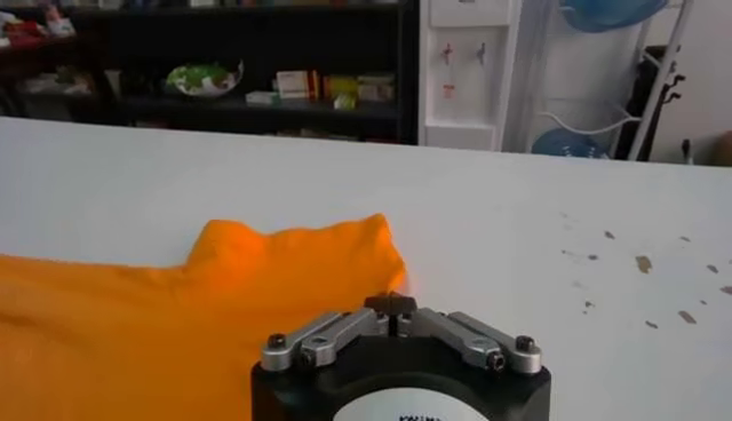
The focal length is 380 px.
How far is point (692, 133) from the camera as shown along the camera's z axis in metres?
1.439

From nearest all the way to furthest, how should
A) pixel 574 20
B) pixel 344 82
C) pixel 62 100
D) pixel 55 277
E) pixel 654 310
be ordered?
pixel 654 310 < pixel 55 277 < pixel 574 20 < pixel 344 82 < pixel 62 100

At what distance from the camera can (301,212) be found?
316 millimetres

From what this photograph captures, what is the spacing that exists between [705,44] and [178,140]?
1670 millimetres

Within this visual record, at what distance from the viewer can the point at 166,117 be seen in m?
2.016

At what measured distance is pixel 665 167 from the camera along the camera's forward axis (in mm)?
342

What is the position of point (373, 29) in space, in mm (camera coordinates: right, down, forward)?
(13, -739, 1505)

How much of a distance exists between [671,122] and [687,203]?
1493 mm

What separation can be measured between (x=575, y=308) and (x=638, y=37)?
1.510 meters

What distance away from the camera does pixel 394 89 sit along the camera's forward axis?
1.549m

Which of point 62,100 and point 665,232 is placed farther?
point 62,100

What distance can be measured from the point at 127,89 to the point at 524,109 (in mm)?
1822

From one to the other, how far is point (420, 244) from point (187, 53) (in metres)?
1.950

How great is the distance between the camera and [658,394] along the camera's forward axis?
175mm

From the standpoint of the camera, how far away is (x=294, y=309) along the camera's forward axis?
231mm

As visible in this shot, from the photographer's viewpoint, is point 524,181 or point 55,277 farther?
point 524,181

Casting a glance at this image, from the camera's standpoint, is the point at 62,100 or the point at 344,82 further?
the point at 62,100

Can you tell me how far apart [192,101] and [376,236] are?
5.547 ft

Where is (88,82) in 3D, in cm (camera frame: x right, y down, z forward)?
(-152.1, -71.1, 202.7)

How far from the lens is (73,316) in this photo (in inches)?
9.27

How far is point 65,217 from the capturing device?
0.332 m

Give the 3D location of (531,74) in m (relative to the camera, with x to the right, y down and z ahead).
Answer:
(0.617, -0.535, 1.444)

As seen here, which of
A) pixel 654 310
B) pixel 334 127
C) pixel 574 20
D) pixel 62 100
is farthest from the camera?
pixel 62 100
